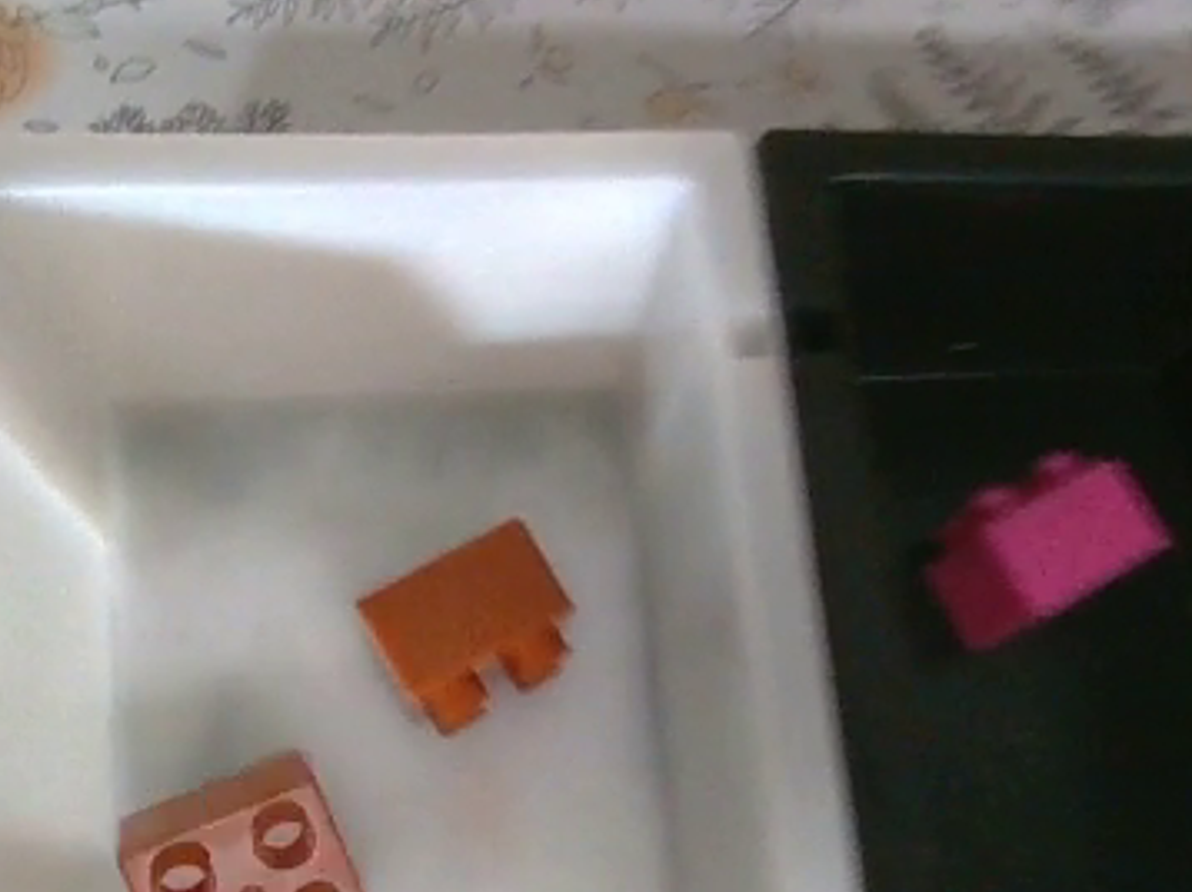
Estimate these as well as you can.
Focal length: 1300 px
<question>Suppose the pink brick near [1030, 547] and a cup placed at the exact middle of the image trade positions. Which way does the pink brick near [1030, 547] travel, right or left?</question>
<answer>left</answer>
<question>If the brown lego near [484, 600] is pushed straight away from the pink brick near [1030, 547], which way does the brown lego near [484, 600] slide in the image, right or left?</question>
<answer>left</answer>
